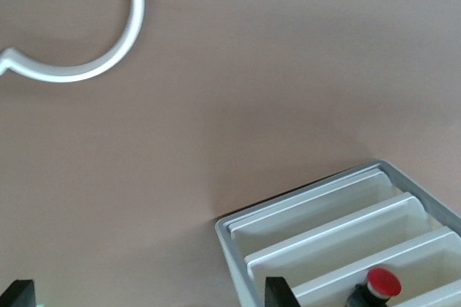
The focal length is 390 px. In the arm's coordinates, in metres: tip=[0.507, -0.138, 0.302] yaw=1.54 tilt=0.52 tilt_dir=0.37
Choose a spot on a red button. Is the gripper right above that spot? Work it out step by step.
Red button: pixel (382, 280)
Where the gripper would land: (104, 50)
Offset right in the picture ≈ 0.283 m
Offset up in the picture ≈ -0.245 m
Picture right, in the arm's axes = (cos(yaw), sin(yaw)) = (cos(1.54), sin(1.54)) = (0.031, 1.000)
Picture up, in the arm's axes = (-sin(yaw), cos(yaw)) = (-1.000, 0.031)
Move = offset right × picture right + offset up × picture up = 0.283 × (0.031, 1.000) + (-0.245) × (-1.000, 0.031) = (0.254, 0.275) m
Target = tip + move = (0.507, -0.138) + (0.254, 0.275) = (0.761, 0.137) m
Length of the move = √(0.254² + 0.275²) = 0.374 m
Lined up (within 0.02 m)? 0.374 ≥ 0.02, so no
